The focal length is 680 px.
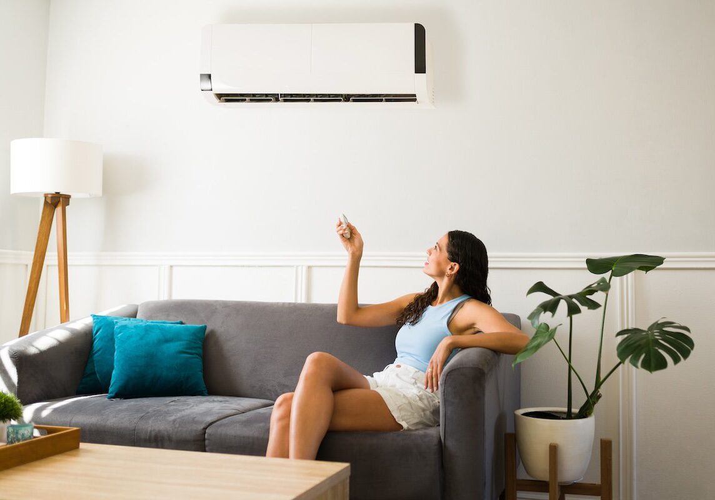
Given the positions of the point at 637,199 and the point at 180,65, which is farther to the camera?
the point at 180,65

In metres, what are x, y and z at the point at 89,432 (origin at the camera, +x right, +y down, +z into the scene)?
(-0.88, 0.60, 2.24)

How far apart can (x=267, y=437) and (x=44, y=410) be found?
0.84m

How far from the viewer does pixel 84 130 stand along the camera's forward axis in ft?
11.6

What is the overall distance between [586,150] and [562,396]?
1.06 metres

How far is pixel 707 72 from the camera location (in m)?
2.83

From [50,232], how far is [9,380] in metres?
1.28

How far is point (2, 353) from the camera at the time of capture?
8.00ft

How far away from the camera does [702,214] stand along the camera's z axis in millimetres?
2785

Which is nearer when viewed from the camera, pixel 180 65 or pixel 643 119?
pixel 643 119

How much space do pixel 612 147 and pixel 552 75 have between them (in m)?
0.41

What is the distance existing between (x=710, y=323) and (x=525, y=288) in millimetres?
740

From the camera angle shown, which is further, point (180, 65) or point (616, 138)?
point (180, 65)

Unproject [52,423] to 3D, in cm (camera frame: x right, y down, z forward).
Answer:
(-102, 58, 228)

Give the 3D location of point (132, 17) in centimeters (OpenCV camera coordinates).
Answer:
(-116, -120, 351)

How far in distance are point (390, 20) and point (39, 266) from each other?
205 cm

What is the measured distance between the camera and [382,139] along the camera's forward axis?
10.3 feet

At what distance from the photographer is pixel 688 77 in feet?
9.34

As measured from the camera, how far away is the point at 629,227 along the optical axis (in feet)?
9.37

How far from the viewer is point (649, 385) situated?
279cm

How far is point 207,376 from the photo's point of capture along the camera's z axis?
2.77 meters
